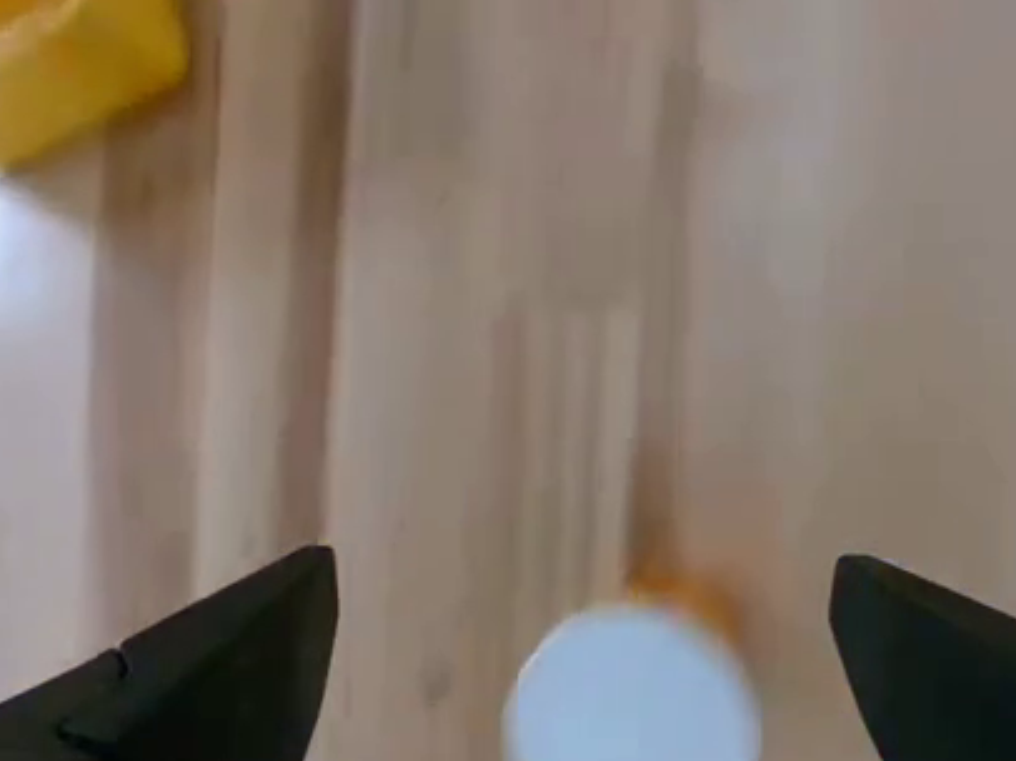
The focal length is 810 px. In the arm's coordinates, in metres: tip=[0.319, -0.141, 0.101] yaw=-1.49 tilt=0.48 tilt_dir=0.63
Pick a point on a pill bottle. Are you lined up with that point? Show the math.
Pill bottle: pixel (631, 719)
Where the gripper would land: (672, 552)
Gap right in the picture ≈ -0.001 m
Gap up in the picture ≈ -0.027 m
Picture right, in the arm's axes = (cos(yaw), sin(yaw)) = (cos(-1.49), sin(-1.49)) = (0.081, -0.997)
Picture up, in the arm's axes = (-sin(yaw), cos(yaw)) = (0.997, 0.081)
Move = gap right * picture right + gap up * picture up = -0.001 * (0.081, -0.997) + (-0.027) * (0.997, 0.081) = (-0.027, -0.001) m
New position = tip + move = (0.319, -0.141) + (-0.027, -0.001) = (0.292, -0.142) m
Length of the move = sqrt((-0.027)^2 + (-0.001)^2) = 0.027 m
Lined up (within 0.02 m)? 0.027 >= 0.02, so no
